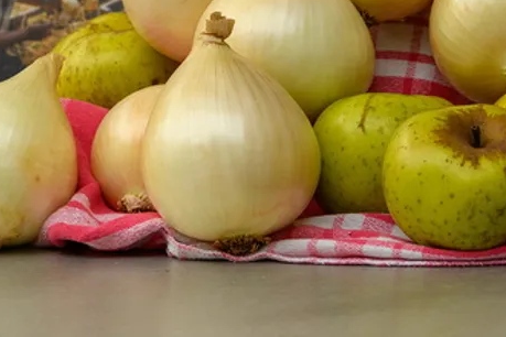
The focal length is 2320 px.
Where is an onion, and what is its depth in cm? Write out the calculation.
Location: (227, 149)
Opposite edges: (213, 13), (249, 251)
Size in the image = sqrt((249 - 213)^2 + (251 - 13)^2) = 241 px
Physical size: about 10.6 cm
Distance = focal length * physical size / size in the image = 2320 * 10.6 / 241 = 102.0 cm
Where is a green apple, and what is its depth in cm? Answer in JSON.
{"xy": [471, 177], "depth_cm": 99.4}
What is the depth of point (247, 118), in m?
1.013
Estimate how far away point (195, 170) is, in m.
1.010
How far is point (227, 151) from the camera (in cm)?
100.7
